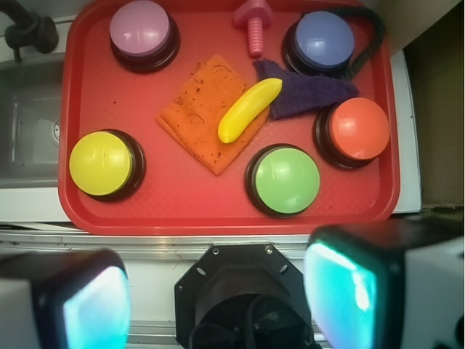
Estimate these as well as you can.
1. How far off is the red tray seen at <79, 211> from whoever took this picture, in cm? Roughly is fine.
Roughly 27 cm.
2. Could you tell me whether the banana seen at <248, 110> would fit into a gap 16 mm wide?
No.
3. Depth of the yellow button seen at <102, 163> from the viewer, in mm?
Roughly 250 mm.
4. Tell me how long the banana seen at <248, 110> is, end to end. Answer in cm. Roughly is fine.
Roughly 9 cm.
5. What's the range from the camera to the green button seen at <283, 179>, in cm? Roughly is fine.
Roughly 25 cm.
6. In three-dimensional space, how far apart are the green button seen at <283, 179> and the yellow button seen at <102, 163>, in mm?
Roughly 193 mm.
